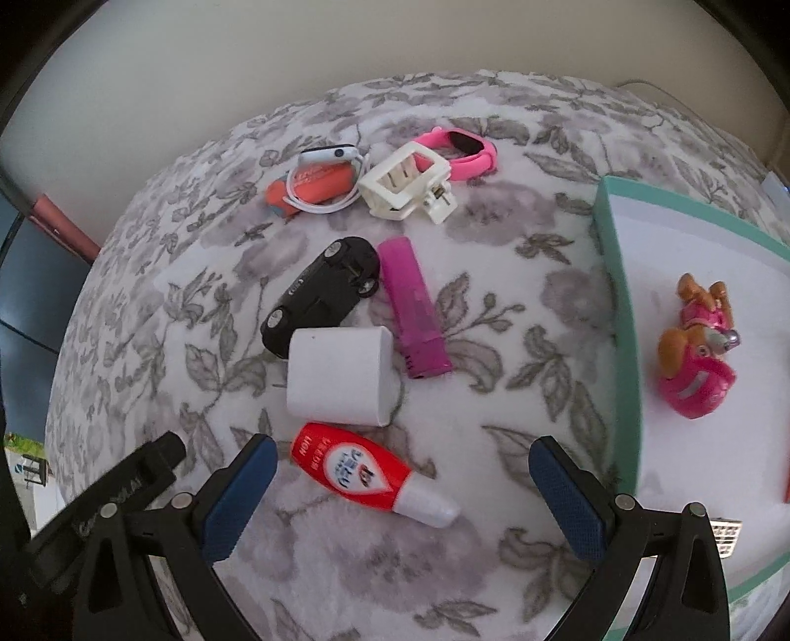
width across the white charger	53 mm.
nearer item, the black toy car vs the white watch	The black toy car.
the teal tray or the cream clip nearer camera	The teal tray.
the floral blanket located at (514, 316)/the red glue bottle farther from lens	The floral blanket.
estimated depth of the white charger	122 mm.
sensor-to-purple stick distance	144 mm.
